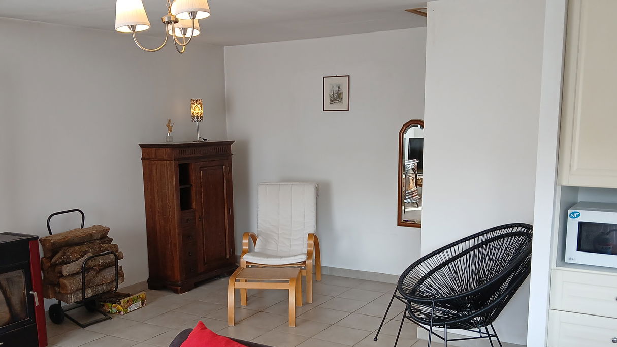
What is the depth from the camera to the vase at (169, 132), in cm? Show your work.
Edges: (170, 119), (169, 142)
True size across the view ≈ 22.8 cm
Apparent size = √((170 - 169)² + (142 - 119)²) = 23 px
Focal length ≈ 560 px
Depth = focal length × true size / apparent size = 560 × 22.8 / 23 = 555.1 cm
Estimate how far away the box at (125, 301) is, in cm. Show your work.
Edges: (99, 304), (146, 302)
True size across the view ≈ 41.0 cm
Apparent size = √((146 - 99)² + (304 - 302)²) = 47 px
Depth = focal length × true size / apparent size = 560 × 41.0 / 47 = 488.5 cm
